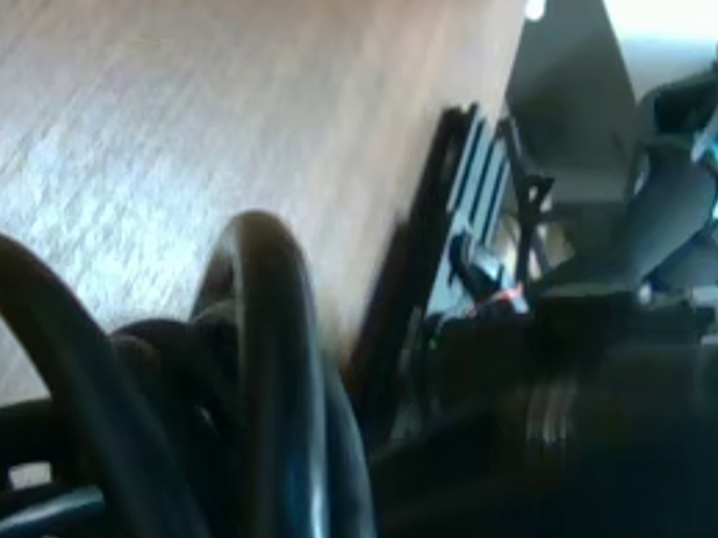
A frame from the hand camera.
<question>Estimate depth: the surface at <600, 115>. Report lengths in meters.</question>
<answer>about 2.74 m</answer>
<question>Measure the straight-line distance from the surface at <716, 228> to the surface at <162, 209>. Report lengths in meters.</question>
<answer>about 2.15 m</answer>
<question>What depth does the camera see the surface at <658, 167> at, in meters?</question>
<answer>about 2.37 m</answer>
<question>what is distance between the surface at <697, 173> and the surface at <425, 298>
Report lengths in meters.</question>
<answer>about 1.99 m</answer>
<question>The surface at <716, 228> and the surface at <425, 298>: which of them is farther from the lens?</question>
<answer>the surface at <716, 228></answer>
<question>Estimate depth: the surface at <697, 173>. Report lengths in meters.</question>
<answer>about 2.31 m</answer>
<question>From where this photo was taken, how far away is the surface at <223, 62>, in meters?</question>
<answer>about 0.41 m</answer>
<question>i need the depth for the surface at <162, 209>
Report lengths in meters.</question>
<answer>about 0.37 m</answer>
